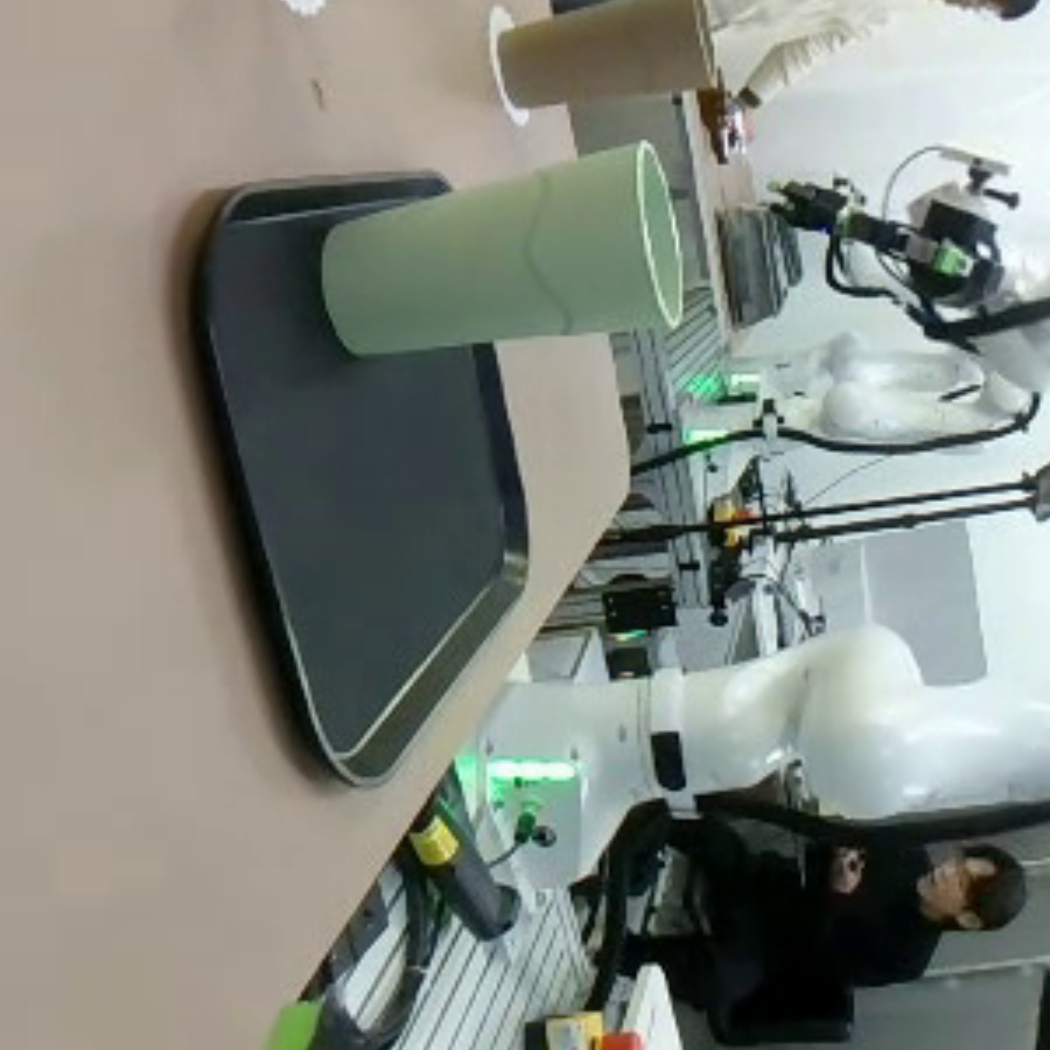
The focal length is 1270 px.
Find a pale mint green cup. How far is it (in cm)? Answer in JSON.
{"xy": [568, 246], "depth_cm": 53.5}
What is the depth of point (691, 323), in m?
2.707
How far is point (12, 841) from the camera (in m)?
0.319
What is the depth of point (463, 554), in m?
0.716
